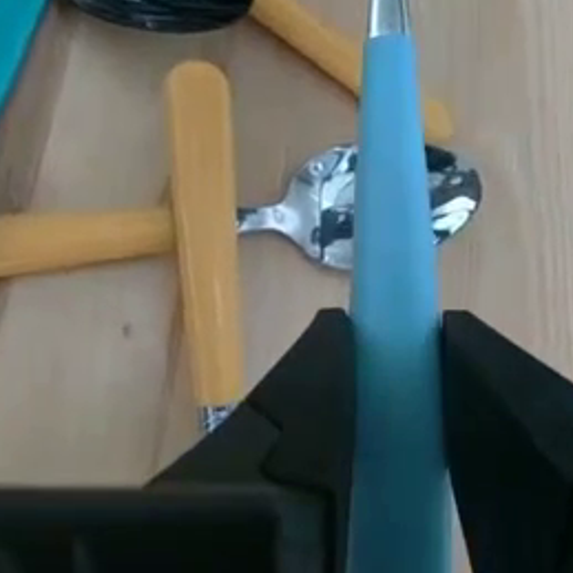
### After exchanging the two side halves of this picture, would the left half contain the orange handle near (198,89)?
Options: yes | no
no

### Pulling the orange handle to centre it in the picture: is the leading edge its right or left side?
Options: left | right
right

